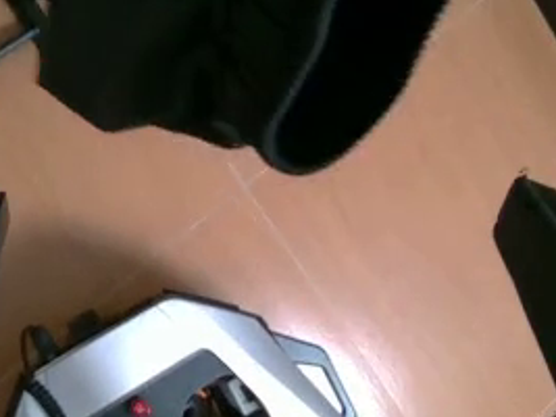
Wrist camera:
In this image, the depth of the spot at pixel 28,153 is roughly 116 centimetres.
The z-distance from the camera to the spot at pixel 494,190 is 155 centimetres.
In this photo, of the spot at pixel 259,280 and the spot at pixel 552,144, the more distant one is the spot at pixel 552,144.
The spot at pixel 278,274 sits 134 centimetres from the camera.
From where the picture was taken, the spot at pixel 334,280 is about 138 centimetres away.
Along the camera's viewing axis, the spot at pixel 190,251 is 127 centimetres out.
